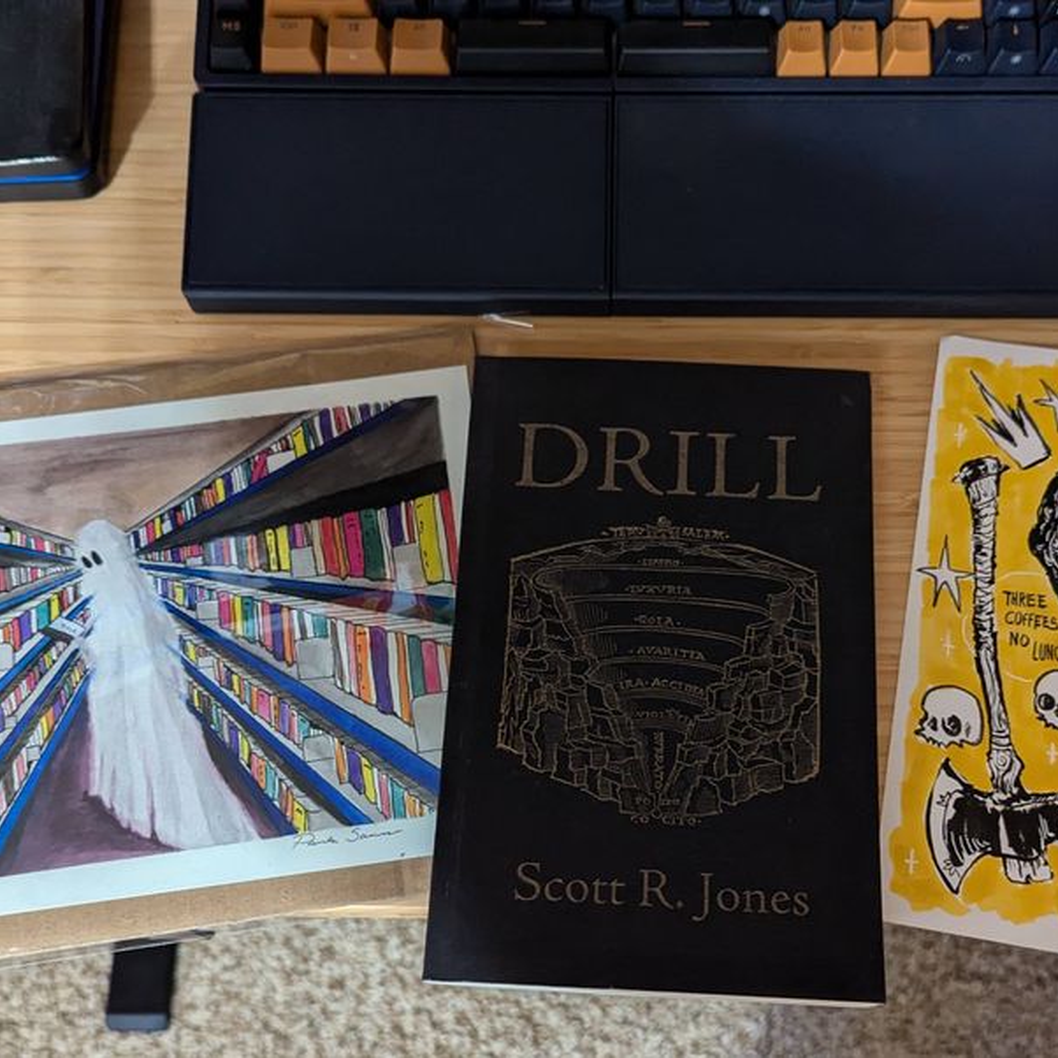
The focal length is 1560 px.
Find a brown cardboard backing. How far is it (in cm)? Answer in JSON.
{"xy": [85, 918], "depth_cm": 52.7}
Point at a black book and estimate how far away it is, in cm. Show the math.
Pixel: (661, 686)
Edge pixels: (656, 992), (666, 364)
Apparent span = sqrt((666 - 656)**2 + (992 - 364)**2) = 628 px
Physical span ~ 21.3 cm
Depth = focal length * physical span / apparent span = 1560 * 21.3 / 628 = 52.9 cm
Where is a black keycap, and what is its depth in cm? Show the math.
Pixel: (529, 46)
Edge pixels: (454, 46), (605, 46)
Apparent span = 605 - 454 = 151 px
Physical span ~ 5.5 cm
Depth = focal length * physical span / apparent span = 1560 * 5.5 / 151 = 56.8 cm
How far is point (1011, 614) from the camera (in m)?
0.541
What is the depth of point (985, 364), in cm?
56.4
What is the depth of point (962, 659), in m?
0.539
